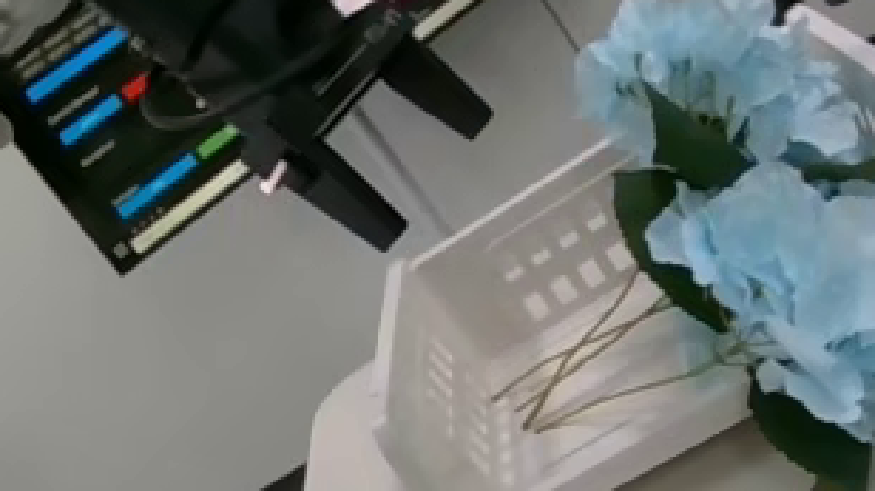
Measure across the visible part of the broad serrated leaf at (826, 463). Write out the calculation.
Actual size ≈ 6.4 cm
Edge pixels: (753, 419), (867, 488)
Size in pixels = sqrt((867 - 753)^2 + (488 - 419)^2) = 133 px
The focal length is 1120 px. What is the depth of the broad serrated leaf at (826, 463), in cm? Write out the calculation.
Depth = focal length * actual size / size in pixels = 1120 * 6.4 / 133 = 53.9 cm
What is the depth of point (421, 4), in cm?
206.7
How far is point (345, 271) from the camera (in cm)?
254.8
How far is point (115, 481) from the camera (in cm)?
276.4
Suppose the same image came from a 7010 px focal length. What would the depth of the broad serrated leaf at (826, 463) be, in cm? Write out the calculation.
Depth = focal length * actual size / size in pixels = 7010 * 6.4 / 133 = 337.3 cm
